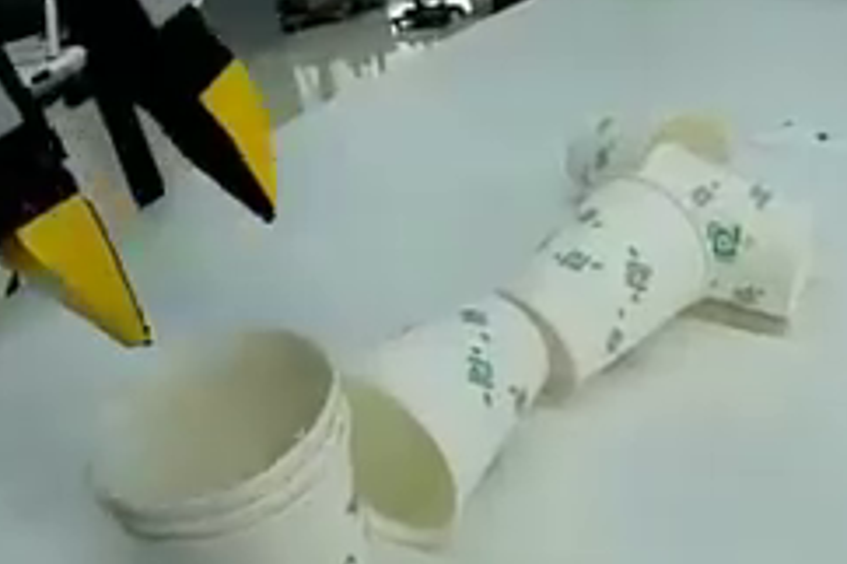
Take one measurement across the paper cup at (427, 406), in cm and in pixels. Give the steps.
Physical size ≈ 5.7 cm
Endpoints: (357, 362), (496, 450)
Size in pixels = √((496 - 357)² + (450 - 362)²) = 165 px
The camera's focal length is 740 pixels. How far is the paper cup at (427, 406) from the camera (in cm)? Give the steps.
Distance = focal length × physical size / size in pixels = 740 × 5.7 / 165 = 25.6 cm
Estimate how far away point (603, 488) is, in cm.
26.3
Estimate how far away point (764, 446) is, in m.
0.257
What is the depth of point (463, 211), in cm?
49.0
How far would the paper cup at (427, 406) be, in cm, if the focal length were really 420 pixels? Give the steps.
Distance = focal length × physical size / size in pixels = 420 × 5.7 / 165 = 14.5 cm
